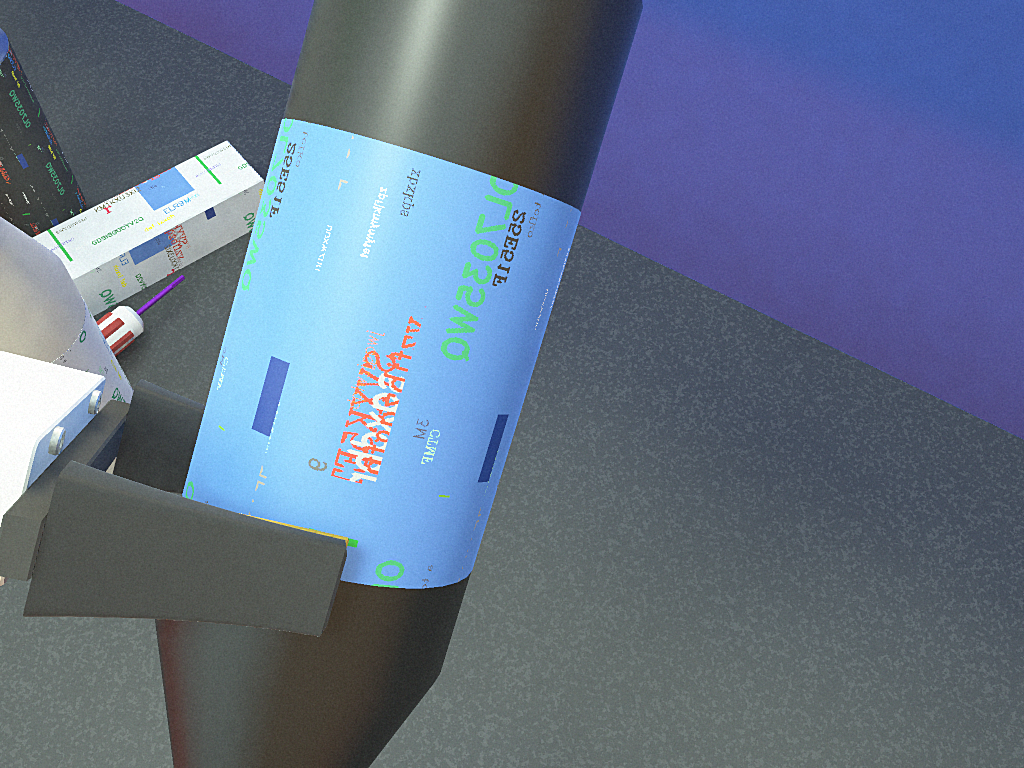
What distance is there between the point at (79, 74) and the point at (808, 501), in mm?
582 millimetres
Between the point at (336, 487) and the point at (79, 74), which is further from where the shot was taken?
the point at (79, 74)
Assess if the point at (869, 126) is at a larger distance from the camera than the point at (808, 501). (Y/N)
Y
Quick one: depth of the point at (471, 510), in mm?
193 millimetres
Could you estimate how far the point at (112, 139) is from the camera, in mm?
699 millimetres
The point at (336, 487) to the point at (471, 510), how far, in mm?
28 millimetres
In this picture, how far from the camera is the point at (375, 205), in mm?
171 millimetres
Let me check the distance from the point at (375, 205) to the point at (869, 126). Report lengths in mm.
548 millimetres
